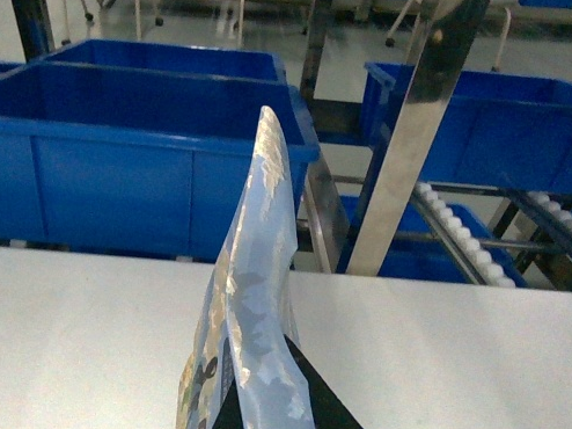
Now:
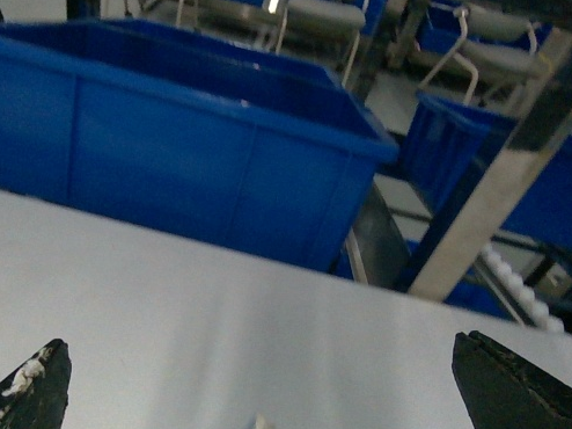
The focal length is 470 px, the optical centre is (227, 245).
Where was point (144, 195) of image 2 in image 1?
[110, 223]
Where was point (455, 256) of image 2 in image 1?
[378, 237]
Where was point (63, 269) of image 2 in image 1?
[47, 306]
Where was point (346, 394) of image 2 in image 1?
hidden
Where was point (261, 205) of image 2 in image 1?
[212, 215]
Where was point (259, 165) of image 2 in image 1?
[203, 182]
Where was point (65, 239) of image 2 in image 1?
[46, 279]
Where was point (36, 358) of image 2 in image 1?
on the gripper
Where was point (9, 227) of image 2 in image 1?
out of view
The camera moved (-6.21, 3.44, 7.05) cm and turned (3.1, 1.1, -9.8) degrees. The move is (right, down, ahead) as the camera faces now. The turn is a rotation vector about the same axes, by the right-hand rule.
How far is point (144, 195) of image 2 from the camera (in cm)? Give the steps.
Same point in image 1: (110, 223)
Lens distortion: small
Without the rotation = (110, 223) rotated by (-3.1, -1.1, 9.8) degrees = (104, 228)
Parallax in x = 104 - 144 = -40 px
Pixels from centre = 104 - 227 = -123 px
Depth = (focal length × move right - pixels from centre × move ahead) / parallax = (470 × (-6.21) - (-123) × 7.05) / (-40) = (-2918.7 - (-867.15)) / (-40) = -2051.55 / (-40) = 51.3 cm
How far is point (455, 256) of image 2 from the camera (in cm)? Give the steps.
Same point in image 1: (378, 237)
Lens distortion: small
Without the rotation = (378, 237) rotated by (-3.1, -1.1, 9.8) degrees = (365, 287)
Parallax in x = 365 - 455 = -90 px
Pixels from centre = 365 - 227 = 138 px
Depth = (focal length × move right - pixels from centre × move ahead) / parallax = (470 × (-6.21) - 138 × 7.05) / (-90) = (-2918.7 - 972.9) / (-90) = -3891.6 / (-90) = 43.2 cm
